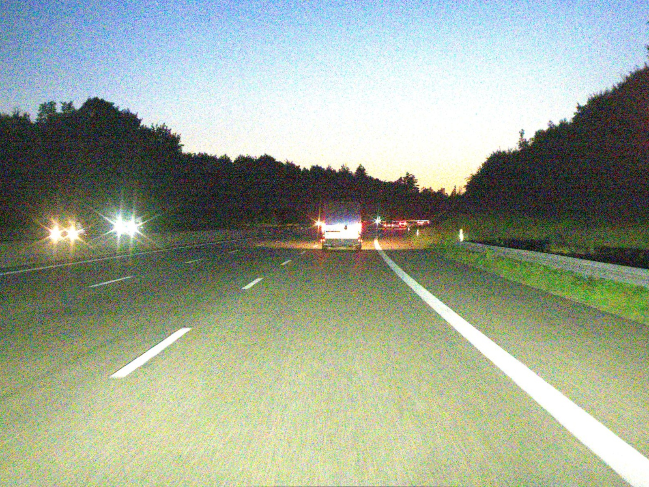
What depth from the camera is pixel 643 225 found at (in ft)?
137

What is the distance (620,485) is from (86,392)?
18.5ft

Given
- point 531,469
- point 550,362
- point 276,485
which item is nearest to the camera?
point 276,485

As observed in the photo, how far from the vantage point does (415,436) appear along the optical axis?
9.88 meters

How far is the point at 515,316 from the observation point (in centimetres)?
2268

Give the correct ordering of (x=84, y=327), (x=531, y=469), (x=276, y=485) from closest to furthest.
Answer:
1. (x=276, y=485)
2. (x=531, y=469)
3. (x=84, y=327)

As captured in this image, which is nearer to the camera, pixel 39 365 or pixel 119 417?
pixel 119 417

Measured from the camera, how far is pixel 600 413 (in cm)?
1121

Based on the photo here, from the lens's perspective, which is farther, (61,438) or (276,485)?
(61,438)

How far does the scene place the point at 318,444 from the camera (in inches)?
374

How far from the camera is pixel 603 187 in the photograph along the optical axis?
6816 centimetres

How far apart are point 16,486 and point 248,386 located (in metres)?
5.03

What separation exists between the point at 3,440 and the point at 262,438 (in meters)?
1.79

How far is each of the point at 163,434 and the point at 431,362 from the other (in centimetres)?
574

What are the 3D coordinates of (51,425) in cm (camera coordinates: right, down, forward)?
(-201, 133, 1027)

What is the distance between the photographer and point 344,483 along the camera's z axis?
813cm

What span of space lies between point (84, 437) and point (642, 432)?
13.3 feet

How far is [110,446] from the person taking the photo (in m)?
9.41

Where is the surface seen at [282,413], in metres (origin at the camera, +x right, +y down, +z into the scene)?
(-0.33, 1.34, 11.06)

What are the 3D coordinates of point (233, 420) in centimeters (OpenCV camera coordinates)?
(-70, 137, 1080)

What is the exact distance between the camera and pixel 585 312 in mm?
23617

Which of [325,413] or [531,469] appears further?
[325,413]

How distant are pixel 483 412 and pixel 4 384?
448cm
